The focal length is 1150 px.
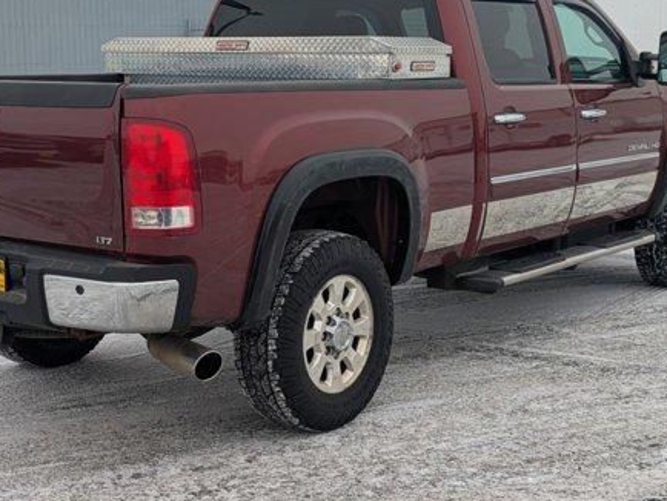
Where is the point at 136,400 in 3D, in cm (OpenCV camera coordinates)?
(-90, 68, 524)

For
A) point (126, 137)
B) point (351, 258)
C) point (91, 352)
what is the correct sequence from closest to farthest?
point (126, 137) → point (351, 258) → point (91, 352)

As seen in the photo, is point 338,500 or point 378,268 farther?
point 378,268

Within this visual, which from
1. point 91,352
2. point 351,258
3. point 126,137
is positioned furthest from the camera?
point 91,352

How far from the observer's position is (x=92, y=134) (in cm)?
396

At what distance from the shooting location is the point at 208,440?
185 inches

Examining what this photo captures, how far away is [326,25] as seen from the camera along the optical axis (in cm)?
597

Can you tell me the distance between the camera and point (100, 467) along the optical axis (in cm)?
440

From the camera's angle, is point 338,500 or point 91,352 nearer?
point 338,500

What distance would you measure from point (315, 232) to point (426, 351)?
1618 mm

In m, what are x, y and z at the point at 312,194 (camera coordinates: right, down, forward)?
(-0.09, -0.23, 4.76)

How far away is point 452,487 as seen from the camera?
417cm

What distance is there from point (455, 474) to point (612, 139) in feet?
9.27

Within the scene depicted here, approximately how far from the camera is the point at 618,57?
676 cm

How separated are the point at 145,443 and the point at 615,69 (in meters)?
3.64

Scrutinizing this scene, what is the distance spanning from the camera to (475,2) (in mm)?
5717

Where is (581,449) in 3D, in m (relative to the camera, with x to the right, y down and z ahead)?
(0.97, 0.77, 4.56)

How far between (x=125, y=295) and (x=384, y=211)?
154 cm

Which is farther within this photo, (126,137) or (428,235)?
(428,235)

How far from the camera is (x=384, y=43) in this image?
16.4 ft

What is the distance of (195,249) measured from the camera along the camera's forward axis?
13.3 ft

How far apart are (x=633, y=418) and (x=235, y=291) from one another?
72.7 inches

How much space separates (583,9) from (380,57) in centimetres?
217
